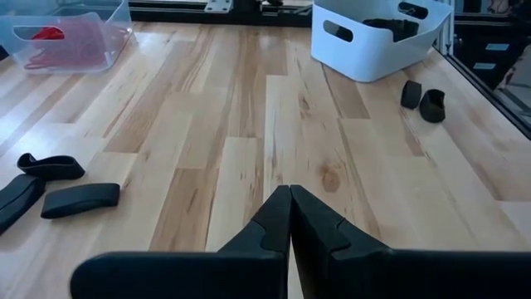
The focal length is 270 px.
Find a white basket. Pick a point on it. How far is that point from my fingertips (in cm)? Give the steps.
Where the fingertips would meet: pixel (292, 198), depth: about 11.0 cm
White basket: pixel (367, 57), depth: about 36.9 cm
Ahead = object depth - fingertip depth = 36.9 - 11.0 = 25.9 cm
Right of the fingertips: about 12.9 cm
Down from the fingertips: about -14.9 cm
Straight-line distance = sqrt(ahead^2 + right^2 + down^2) = sqrt(25.9^2 + 12.9^2 + (-14.9)^2) = 32.5 cm
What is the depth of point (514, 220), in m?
0.237
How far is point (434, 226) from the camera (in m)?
0.230
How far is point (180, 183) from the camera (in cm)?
25.3
